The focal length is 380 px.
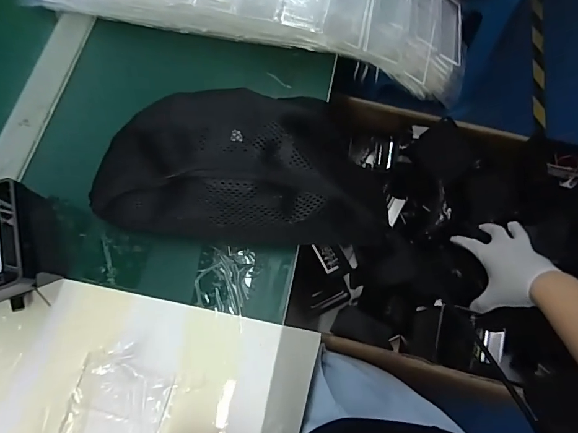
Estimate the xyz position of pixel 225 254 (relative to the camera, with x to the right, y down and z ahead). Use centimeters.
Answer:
(-6.2, 3.7, 38.3)

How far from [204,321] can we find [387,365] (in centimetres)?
29.4

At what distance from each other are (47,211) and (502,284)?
55.1 cm

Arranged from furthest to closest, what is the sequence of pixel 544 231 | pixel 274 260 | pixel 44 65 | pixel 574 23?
pixel 574 23, pixel 544 231, pixel 44 65, pixel 274 260

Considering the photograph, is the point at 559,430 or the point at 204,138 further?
the point at 559,430

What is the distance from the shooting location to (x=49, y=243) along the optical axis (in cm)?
37.6

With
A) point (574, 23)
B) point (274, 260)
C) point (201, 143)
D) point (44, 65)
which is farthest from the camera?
point (574, 23)

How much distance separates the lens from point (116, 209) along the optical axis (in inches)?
14.65

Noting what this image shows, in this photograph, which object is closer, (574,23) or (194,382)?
(194,382)

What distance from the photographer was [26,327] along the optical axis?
360 mm

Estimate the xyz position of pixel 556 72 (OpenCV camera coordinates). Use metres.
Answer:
(0.974, -0.527, 1.318)

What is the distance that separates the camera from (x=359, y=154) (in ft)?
2.297

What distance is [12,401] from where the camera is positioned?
346mm

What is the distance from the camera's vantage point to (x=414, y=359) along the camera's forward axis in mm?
546

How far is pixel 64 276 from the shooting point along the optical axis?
374 millimetres

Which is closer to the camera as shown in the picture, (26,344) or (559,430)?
(26,344)

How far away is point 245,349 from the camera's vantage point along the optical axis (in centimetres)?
35.6

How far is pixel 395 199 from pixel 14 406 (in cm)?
56.1

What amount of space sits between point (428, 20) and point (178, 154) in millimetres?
297

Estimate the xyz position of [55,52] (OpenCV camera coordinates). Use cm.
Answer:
(-26.6, -18.8, 43.1)

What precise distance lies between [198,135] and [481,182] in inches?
20.82

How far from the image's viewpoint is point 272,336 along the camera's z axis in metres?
0.361

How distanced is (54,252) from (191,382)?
181 millimetres
